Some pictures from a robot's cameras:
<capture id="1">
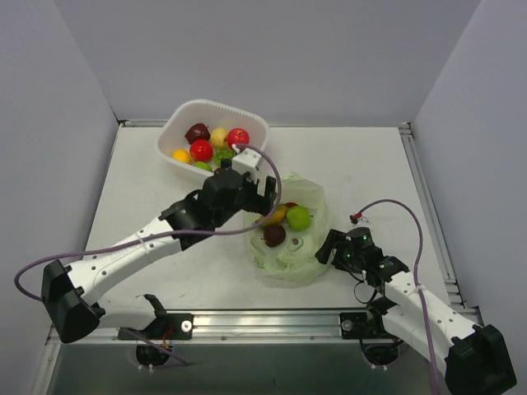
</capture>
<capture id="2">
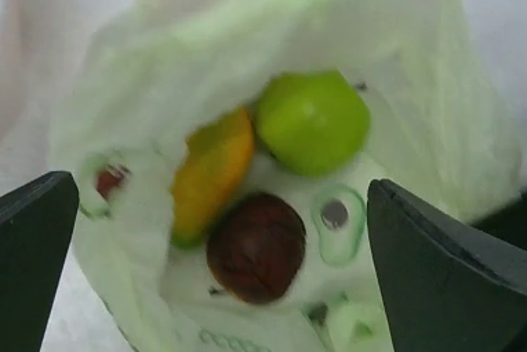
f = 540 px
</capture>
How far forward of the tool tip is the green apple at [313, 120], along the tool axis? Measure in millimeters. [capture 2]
144 millimeters
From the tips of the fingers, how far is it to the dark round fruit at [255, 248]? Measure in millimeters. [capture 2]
199 millimeters
